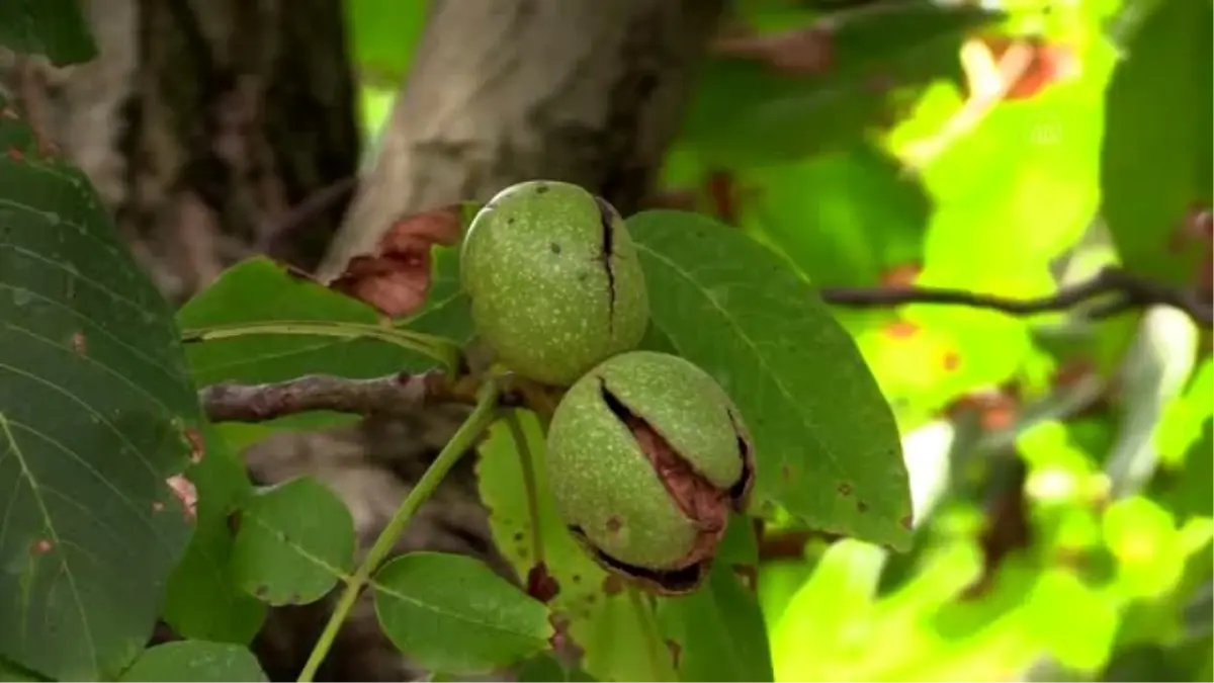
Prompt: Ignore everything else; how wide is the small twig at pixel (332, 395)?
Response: ~0.7 cm

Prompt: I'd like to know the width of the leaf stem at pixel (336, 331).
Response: ~0.3 cm

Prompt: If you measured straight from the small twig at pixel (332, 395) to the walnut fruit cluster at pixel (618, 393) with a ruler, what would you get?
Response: ~6.5 cm

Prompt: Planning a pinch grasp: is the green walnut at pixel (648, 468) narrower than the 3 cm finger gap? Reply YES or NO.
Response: NO

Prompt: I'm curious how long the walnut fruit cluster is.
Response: ~8.9 cm

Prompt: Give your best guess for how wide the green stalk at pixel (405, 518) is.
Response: ~0.3 cm

